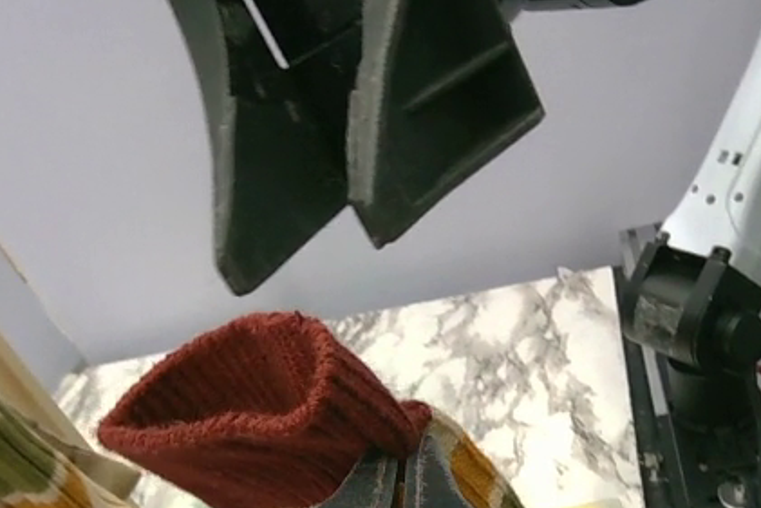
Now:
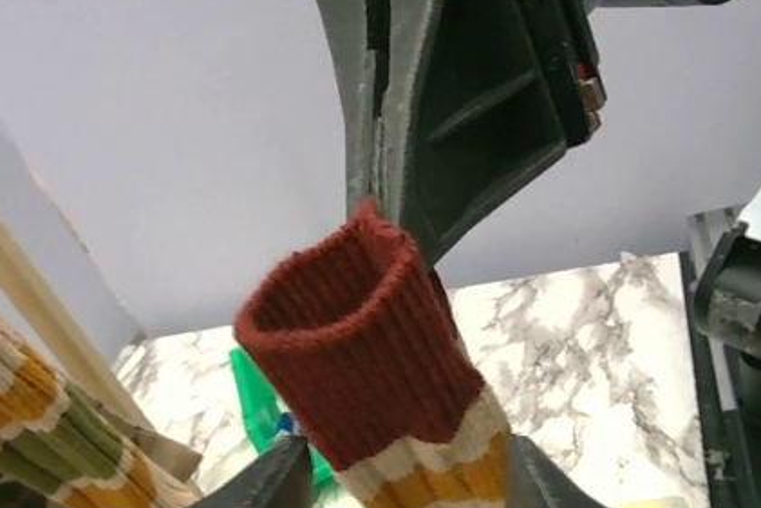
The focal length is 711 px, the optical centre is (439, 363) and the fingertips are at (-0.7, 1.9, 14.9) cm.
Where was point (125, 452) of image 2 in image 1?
[58, 466]
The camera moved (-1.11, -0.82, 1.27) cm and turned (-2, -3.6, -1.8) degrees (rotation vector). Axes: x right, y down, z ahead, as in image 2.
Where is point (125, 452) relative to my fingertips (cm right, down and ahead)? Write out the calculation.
In image 1: (58, 466)
Lens distortion: small
Corrected for the turn = (58, 466) rotated by (2, 3.6, 1.8) degrees = (113, 427)
Disparity in y = 427 − 452 = -25 px
Pixels from centre = 427 − 363 = 64 px
Depth = (focal length × move down − pixels from centre × move ahead) / disparity = (711 × (-0.82) − 64 × 1.27) / (-25) = (-583.02 − 81.28) / (-25) = -664.3 / (-25) = 26.6 cm
Right of the camera ≈ -11.9 cm
Down from the camera ≈ 3.4 cm
From the fingertips = (right, down, depth) − fingertips = (-11.9, 3.4, 26.6) − (-0.7, 1.9, 14.9) = (-11.2, 1.5, 11.7) cm
If I closed now, would that point be between the fingertips? no
